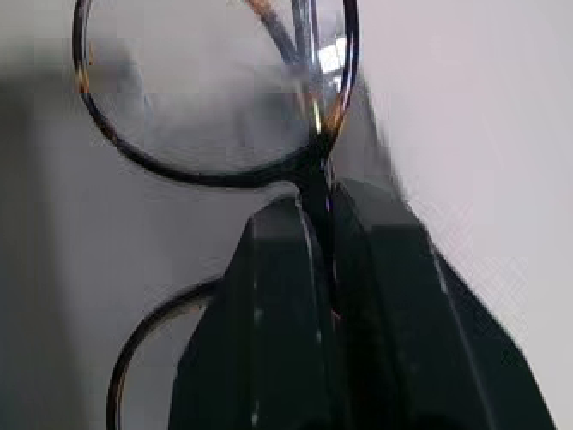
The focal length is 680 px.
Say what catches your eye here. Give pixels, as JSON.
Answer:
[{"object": "glasses", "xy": [213, 36]}]

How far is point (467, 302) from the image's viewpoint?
0.232 feet

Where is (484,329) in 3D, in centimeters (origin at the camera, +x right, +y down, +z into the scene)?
(1.9, 1.1, 6.8)

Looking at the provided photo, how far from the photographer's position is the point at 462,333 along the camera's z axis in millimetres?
67

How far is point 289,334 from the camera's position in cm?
6.5

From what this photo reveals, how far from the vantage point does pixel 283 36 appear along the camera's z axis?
0.379 feet

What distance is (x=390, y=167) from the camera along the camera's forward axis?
0.21 meters

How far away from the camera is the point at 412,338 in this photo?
6.5 cm

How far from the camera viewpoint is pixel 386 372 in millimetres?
64

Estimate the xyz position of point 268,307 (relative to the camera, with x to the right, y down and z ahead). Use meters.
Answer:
(-0.002, 0.009, 0.068)

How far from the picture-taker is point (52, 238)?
15.3 cm
